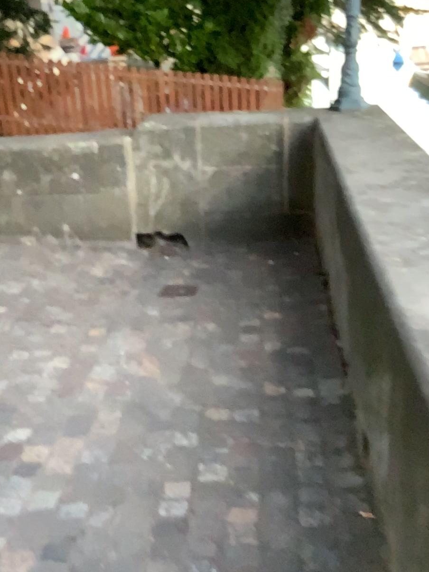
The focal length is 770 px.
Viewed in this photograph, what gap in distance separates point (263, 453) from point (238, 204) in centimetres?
262

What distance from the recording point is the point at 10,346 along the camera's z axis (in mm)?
3536

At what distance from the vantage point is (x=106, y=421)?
9.41 ft

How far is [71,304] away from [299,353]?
1328 mm

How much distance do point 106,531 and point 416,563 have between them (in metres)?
0.94

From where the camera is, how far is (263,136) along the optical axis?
16.4ft

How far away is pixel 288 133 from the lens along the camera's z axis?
16.5 feet

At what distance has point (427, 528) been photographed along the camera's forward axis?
169 centimetres

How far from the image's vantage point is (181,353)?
3421 millimetres

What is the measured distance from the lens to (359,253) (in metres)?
2.39

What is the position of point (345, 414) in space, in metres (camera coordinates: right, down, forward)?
(0.48, 0.48, 2.88)

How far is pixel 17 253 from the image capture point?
492 cm

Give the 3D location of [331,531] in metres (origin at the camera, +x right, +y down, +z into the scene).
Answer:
(0.33, 0.70, 2.20)

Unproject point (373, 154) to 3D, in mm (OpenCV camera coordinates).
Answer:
(729, -604, 3592)

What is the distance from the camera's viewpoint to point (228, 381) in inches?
124
